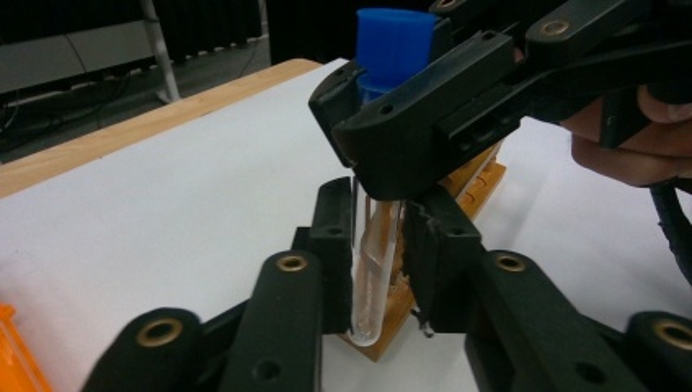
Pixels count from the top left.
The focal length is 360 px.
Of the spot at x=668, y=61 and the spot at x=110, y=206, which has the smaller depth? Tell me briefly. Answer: The spot at x=668, y=61, it seems.
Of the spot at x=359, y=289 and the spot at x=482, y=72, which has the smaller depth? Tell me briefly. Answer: The spot at x=482, y=72, it seems.
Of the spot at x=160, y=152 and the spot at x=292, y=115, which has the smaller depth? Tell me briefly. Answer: The spot at x=160, y=152, it seems.
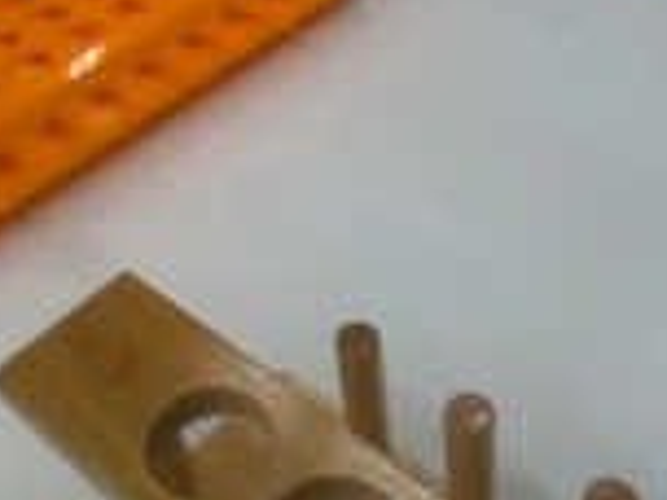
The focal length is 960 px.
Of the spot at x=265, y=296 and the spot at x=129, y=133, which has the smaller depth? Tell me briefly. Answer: The spot at x=265, y=296, it seems.
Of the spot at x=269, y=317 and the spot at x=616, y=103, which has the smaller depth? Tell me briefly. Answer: The spot at x=269, y=317, it seems.
